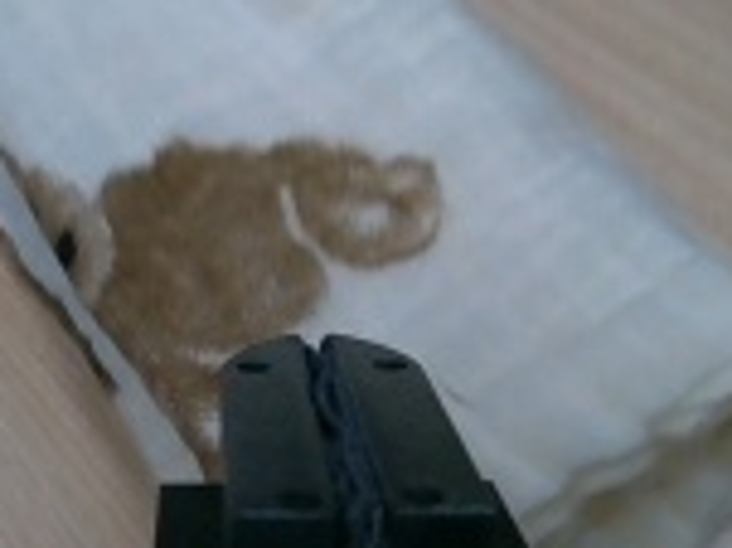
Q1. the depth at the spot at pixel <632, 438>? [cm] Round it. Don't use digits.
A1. ten centimetres

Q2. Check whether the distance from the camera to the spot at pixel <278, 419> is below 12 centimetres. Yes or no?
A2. yes

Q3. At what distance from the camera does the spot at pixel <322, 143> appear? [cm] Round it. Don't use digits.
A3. fifteen centimetres

